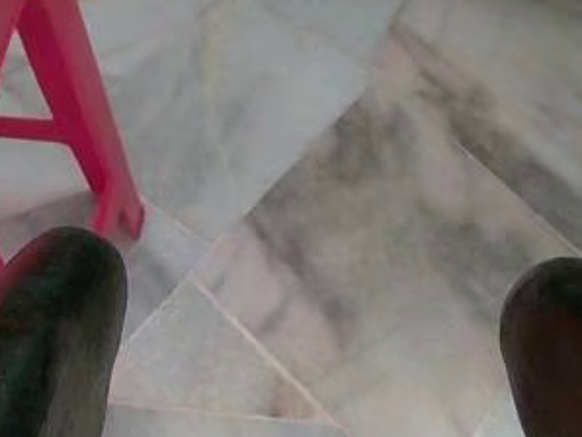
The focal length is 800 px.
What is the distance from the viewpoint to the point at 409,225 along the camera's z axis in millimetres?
843

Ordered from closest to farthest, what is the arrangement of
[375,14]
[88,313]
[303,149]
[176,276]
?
[88,313]
[176,276]
[303,149]
[375,14]

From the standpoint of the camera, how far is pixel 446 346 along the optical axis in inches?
30.51

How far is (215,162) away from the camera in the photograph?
0.861 meters

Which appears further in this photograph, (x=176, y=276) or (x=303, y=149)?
(x=303, y=149)

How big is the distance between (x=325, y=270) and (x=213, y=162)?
17.3 centimetres

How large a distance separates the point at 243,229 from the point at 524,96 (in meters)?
0.380

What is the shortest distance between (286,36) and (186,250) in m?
0.314

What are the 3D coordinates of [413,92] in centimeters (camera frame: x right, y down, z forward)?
(14.0, -14.6, 93.4)

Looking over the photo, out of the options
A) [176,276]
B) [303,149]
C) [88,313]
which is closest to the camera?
[88,313]

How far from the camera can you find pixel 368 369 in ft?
2.478

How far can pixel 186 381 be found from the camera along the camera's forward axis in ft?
2.400

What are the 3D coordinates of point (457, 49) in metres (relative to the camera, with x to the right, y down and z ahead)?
(0.200, -0.204, 0.973)

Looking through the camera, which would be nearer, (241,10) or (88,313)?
(88,313)

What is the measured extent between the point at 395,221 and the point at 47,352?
0.785 metres

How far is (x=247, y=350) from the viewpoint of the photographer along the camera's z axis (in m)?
0.753

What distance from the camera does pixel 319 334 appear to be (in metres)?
0.769

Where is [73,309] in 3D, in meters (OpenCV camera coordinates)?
(-0.022, 0.009, 0.079)

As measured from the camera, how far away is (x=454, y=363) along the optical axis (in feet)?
2.513

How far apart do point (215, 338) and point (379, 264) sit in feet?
0.613

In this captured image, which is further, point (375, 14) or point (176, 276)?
point (375, 14)

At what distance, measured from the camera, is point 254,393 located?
2.401 ft

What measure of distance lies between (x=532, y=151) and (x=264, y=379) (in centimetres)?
40.9
